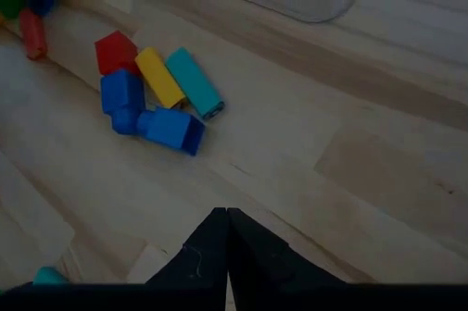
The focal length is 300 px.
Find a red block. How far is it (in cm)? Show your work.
Position in the image: (115, 46)
Endpoints: (97, 57), (137, 52)
Span in pixels = √((137 − 97)² + (57 − 52)²) = 40 px
True span ≈ 4.2 cm
Distance = focal length × true span / span in pixels = 300 × 4.2 / 40 = 31.5 cm
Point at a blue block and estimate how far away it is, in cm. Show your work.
Position in the image: (201, 93)
Endpoints: (183, 91), (205, 75)
Span in pixels = √((205 − 183)² + (91 − 75)²) = 27 px
True span ≈ 2.5 cm
Distance = focal length × true span / span in pixels = 300 × 2.5 / 27 = 27.8 cm
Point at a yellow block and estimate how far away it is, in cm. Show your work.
Position in the image: (160, 80)
Endpoints: (149, 85), (169, 73)
Span in pixels = √((169 − 149)² + (85 − 73)²) = 23 px
True span ≈ 2.3 cm
Distance = focal length × true span / span in pixels = 300 × 2.3 / 23 = 30.0 cm
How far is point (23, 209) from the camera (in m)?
0.358
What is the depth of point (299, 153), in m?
0.246
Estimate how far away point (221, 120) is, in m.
0.278
